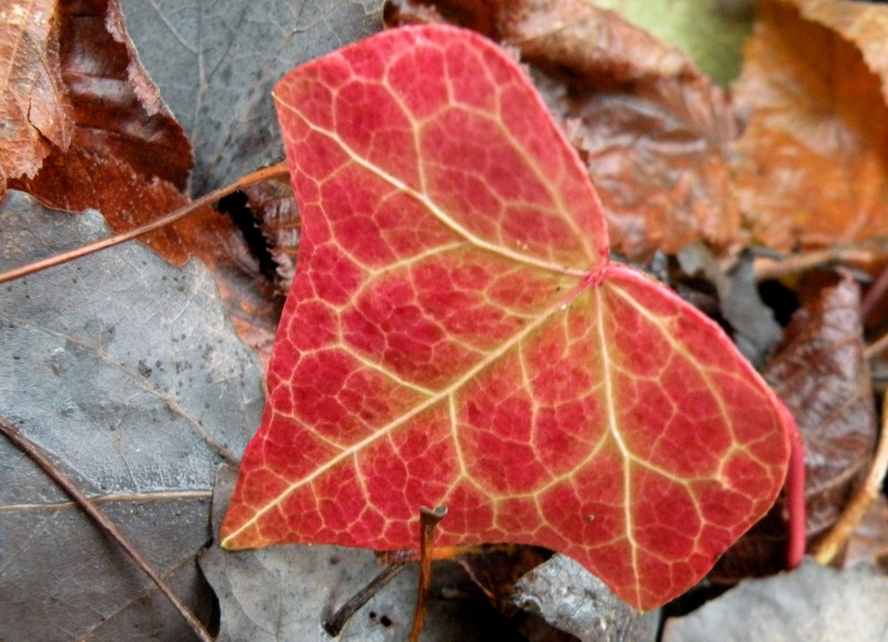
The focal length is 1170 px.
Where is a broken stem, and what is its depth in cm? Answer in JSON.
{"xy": [795, 500], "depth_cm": 11.0}
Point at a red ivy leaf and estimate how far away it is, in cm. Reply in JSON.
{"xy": [486, 340], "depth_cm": 8.9}
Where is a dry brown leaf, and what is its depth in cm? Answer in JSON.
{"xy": [821, 423], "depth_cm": 12.5}
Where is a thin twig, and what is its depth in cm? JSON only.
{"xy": [361, 598], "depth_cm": 10.1}
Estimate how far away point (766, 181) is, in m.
0.149
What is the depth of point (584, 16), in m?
0.131
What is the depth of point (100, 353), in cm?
9.9
